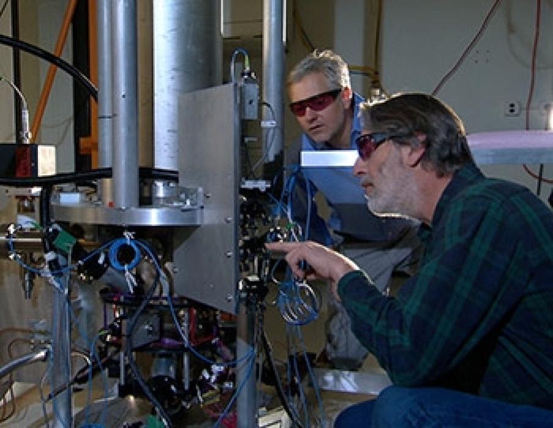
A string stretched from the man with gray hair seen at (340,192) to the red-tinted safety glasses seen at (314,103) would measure 0.3 m.
